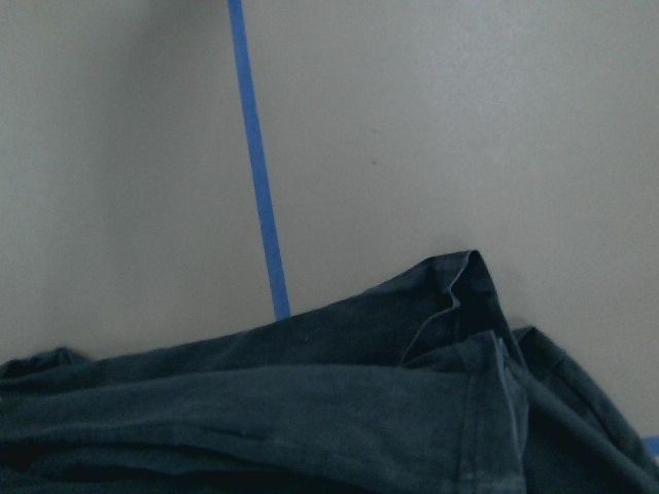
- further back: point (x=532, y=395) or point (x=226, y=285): point (x=226, y=285)
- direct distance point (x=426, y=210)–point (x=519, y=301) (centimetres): 7.3
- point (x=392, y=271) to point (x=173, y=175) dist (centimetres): 15.7
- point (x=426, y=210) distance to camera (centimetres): 28.4
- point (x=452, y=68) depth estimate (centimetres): 29.8
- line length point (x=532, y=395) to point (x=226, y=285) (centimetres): 18.3
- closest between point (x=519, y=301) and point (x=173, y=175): point (x=519, y=301)
